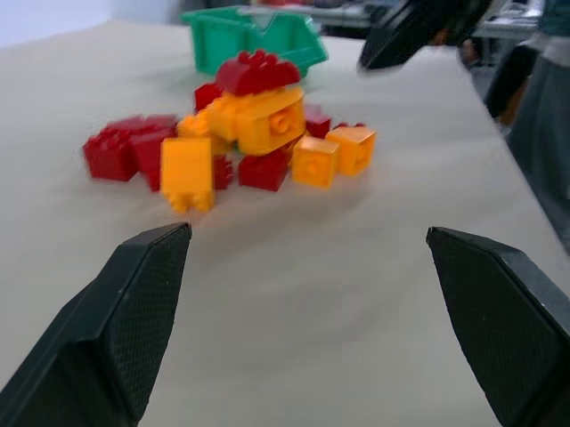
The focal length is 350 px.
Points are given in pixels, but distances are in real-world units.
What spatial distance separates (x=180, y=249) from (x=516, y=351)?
79 mm

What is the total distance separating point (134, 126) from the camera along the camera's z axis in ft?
0.831

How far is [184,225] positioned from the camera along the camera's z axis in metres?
0.100

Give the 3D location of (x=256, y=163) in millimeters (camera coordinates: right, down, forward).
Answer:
(-21, -37, 251)

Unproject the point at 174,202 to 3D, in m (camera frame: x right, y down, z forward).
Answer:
(-0.071, -0.008, 0.225)

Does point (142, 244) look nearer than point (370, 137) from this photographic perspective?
Yes

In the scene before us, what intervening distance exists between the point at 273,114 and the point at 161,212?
99 mm

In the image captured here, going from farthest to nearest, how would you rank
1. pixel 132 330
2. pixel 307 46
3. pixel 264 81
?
pixel 307 46 → pixel 264 81 → pixel 132 330

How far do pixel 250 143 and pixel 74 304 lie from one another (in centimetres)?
18.7

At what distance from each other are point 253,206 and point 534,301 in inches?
7.68

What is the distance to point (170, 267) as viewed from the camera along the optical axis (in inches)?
3.34

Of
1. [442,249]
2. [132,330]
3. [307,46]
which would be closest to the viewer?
[132,330]

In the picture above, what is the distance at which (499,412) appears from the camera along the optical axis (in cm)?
6.9

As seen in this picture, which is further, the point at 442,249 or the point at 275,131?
the point at 275,131

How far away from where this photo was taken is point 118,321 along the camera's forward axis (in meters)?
0.060

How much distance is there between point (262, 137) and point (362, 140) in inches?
2.98

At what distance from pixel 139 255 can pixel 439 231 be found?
0.078m

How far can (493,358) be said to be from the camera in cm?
7.1

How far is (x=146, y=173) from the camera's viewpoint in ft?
0.800

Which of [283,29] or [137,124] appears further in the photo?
[283,29]

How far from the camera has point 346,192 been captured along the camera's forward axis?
25.8cm

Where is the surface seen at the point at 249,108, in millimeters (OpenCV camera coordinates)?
(-24, -72, 237)

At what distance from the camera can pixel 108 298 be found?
61mm
